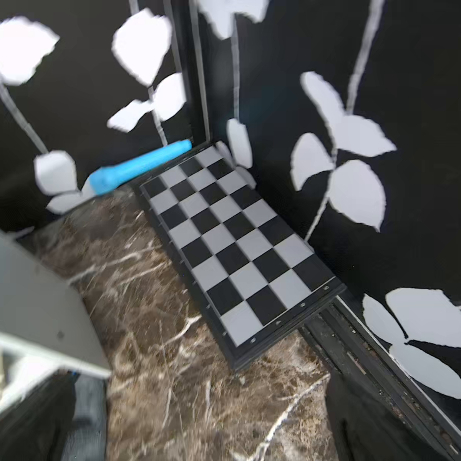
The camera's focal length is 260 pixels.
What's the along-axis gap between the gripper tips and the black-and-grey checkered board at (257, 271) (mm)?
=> 250 millimeters
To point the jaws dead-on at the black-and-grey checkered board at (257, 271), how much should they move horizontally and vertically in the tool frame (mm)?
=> right 81 millimeters and down 119 millimeters
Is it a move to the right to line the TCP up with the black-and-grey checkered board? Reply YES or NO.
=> YES
